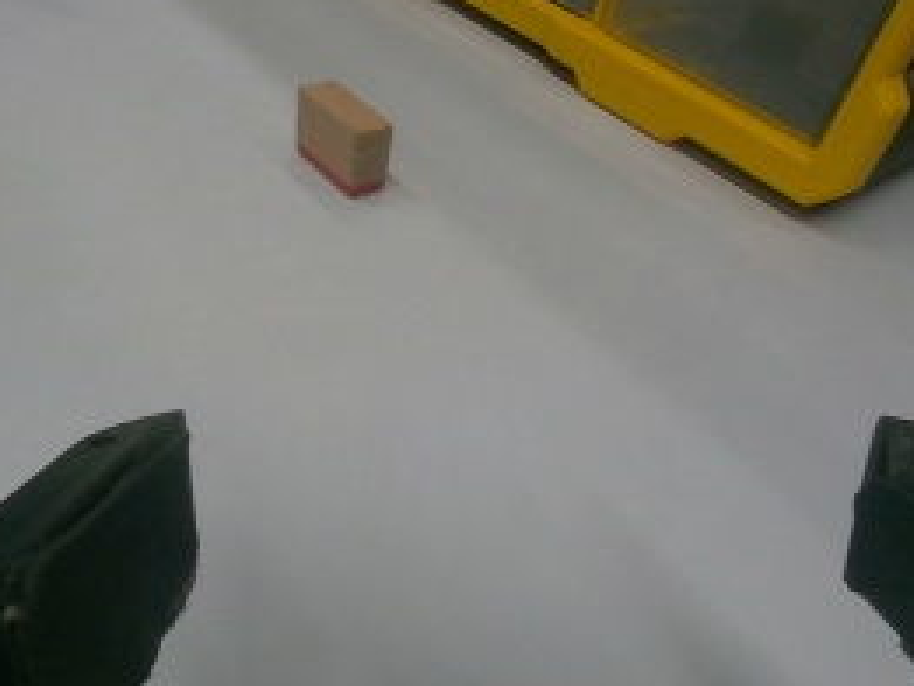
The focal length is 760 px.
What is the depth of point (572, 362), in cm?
21.8
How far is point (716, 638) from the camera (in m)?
0.162
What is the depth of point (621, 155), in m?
0.313
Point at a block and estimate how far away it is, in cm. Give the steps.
Pixel: (344, 134)
Opposite edges: (344, 85), (344, 190)
Size in the image = 190 − 85 = 105 px
Actual size ≈ 3.5 cm
Depth = focal length × actual size ÷ size in the image = 760 × 3.5 ÷ 105 = 25.3 cm
